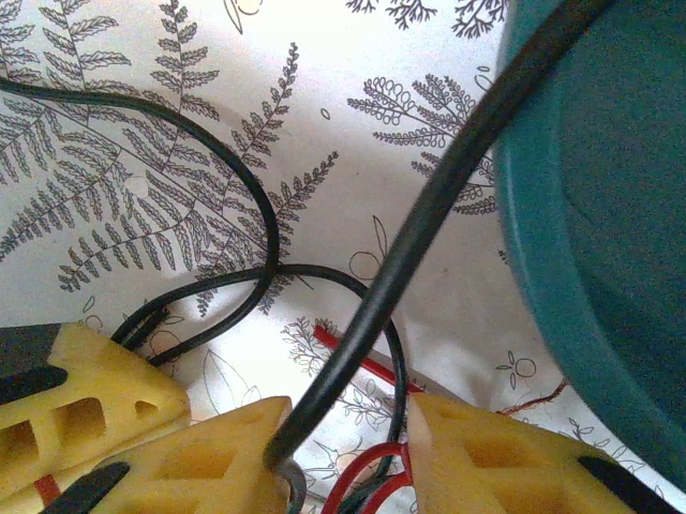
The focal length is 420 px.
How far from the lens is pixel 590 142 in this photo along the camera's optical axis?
94 mm

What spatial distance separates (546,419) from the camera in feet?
0.382

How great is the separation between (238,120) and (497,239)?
74mm

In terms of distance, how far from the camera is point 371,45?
101mm

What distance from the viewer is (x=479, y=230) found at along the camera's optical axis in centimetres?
10.7

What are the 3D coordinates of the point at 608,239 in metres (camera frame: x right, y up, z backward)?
(0.063, 0.004, -0.099)

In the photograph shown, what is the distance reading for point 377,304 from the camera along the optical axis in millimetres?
55

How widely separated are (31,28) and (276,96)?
6.9 cm

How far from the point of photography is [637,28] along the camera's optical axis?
0.086 metres

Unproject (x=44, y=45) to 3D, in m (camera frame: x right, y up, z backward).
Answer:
(-0.081, 0.057, -0.112)

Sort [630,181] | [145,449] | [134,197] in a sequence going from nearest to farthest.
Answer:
[145,449], [630,181], [134,197]

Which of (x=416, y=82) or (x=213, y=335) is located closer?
(x=416, y=82)

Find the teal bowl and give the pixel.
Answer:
(600, 236)

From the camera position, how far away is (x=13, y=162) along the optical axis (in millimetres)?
121

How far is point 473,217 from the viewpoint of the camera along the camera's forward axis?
107 millimetres

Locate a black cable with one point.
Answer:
(429,214)

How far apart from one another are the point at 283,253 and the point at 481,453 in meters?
0.069

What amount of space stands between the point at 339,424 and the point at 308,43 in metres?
0.106
